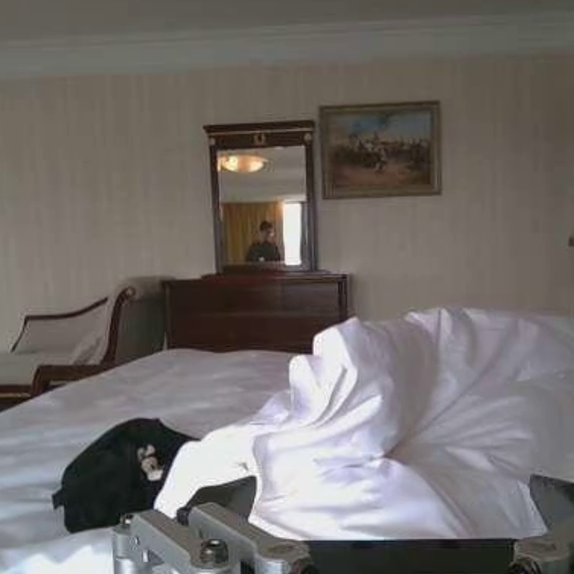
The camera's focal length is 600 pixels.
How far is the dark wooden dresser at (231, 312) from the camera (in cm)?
373.6
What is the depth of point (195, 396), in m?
1.487
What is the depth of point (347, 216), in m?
4.063
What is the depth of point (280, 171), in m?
4.002
